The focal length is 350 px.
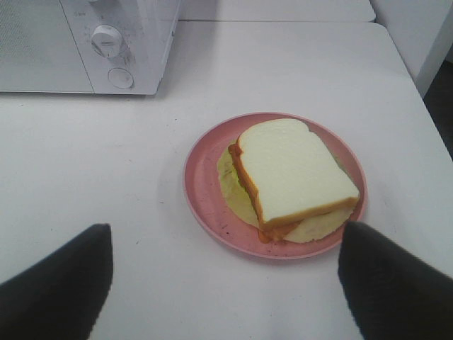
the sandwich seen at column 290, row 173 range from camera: 38.3 centimeters
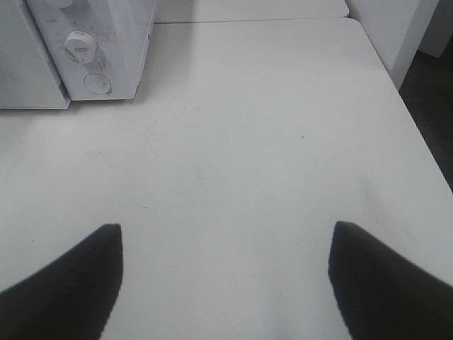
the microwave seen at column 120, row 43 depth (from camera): 45.5 centimeters
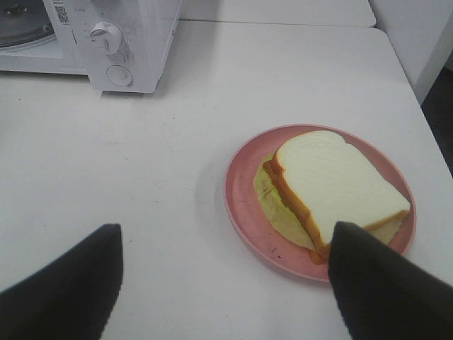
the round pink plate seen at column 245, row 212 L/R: right
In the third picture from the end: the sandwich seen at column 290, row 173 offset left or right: right: 7.5 centimeters
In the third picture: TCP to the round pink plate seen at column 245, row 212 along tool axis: 25.5 centimeters
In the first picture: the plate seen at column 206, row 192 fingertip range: 30.6 centimeters
